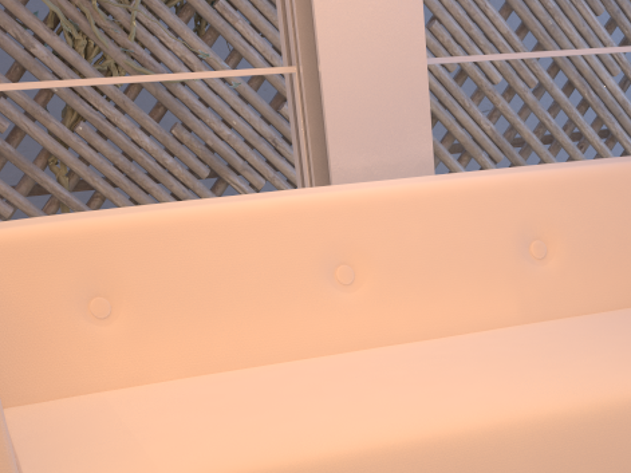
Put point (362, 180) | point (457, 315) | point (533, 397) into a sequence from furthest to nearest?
point (362, 180), point (457, 315), point (533, 397)

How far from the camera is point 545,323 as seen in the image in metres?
1.14

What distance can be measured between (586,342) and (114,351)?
1.44 feet

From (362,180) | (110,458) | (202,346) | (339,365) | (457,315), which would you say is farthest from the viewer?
(362,180)

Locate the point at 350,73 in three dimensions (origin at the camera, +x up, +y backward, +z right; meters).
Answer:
(0.20, -1.55, 0.05)

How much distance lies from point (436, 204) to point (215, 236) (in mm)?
235

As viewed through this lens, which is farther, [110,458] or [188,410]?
[188,410]

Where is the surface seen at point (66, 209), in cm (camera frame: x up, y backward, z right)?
(5, -302, -62)

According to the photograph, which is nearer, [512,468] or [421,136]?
[512,468]

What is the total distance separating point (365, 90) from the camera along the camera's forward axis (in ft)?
5.13

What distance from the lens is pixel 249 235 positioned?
1.14 m

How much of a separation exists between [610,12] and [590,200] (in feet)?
8.40

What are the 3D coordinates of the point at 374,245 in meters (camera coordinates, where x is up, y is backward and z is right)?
(-0.01, -1.17, 0.06)

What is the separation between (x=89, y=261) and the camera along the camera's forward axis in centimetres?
109

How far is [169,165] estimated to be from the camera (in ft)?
10.2

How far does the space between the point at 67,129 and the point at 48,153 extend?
0.09 meters

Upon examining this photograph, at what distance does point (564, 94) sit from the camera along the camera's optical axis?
3594 millimetres

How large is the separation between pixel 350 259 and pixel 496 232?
0.17m

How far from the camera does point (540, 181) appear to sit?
1238 millimetres

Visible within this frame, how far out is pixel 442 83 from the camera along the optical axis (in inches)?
135

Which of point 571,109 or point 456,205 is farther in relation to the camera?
point 571,109

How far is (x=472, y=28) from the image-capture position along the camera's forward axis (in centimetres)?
344

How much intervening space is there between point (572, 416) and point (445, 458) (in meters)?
0.11
